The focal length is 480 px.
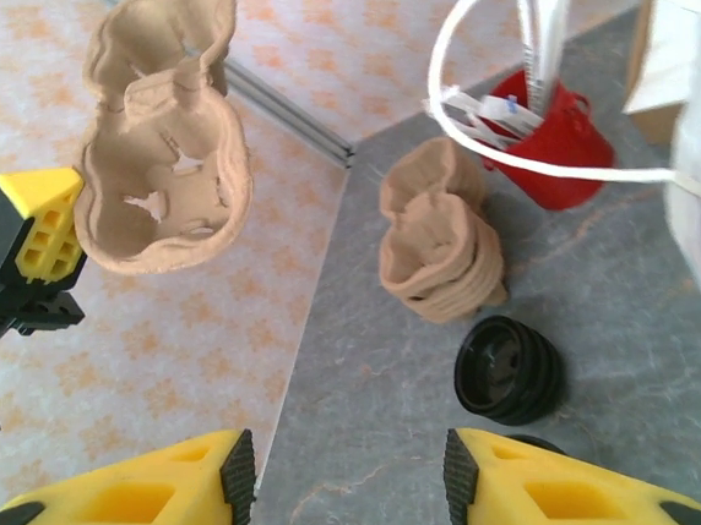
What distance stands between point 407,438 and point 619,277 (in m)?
0.275

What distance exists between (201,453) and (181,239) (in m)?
0.197

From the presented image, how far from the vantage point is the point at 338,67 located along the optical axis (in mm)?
784

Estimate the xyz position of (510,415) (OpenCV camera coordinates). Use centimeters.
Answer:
(13.4, 12.9, 40.0)

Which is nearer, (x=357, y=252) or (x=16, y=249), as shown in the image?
(x=16, y=249)

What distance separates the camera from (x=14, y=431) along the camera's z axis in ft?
1.931

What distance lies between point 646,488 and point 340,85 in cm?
83.0

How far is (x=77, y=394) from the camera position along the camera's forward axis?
25.20 inches

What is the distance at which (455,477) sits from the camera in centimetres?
8.5

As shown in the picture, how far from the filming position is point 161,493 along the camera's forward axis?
0.069 metres

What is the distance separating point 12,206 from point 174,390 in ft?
1.752

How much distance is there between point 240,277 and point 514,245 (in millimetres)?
470

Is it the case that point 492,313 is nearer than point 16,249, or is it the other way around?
point 16,249

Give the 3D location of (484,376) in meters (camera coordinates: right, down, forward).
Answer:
(0.125, 0.106, 0.446)

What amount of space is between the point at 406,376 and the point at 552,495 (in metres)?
0.513

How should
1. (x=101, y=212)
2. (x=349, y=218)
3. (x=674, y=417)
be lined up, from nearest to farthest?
1. (x=101, y=212)
2. (x=674, y=417)
3. (x=349, y=218)

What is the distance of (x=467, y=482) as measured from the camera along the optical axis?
7.8 centimetres

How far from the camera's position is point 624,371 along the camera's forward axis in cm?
39.0

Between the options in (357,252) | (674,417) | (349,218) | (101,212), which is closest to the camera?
(101,212)

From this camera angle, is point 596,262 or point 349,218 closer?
point 596,262

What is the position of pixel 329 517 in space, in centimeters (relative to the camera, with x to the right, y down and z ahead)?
(-2.6, 30.8, 57.1)

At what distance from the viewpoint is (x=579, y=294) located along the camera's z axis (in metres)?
0.448

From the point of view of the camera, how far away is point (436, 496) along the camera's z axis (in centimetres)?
47.2
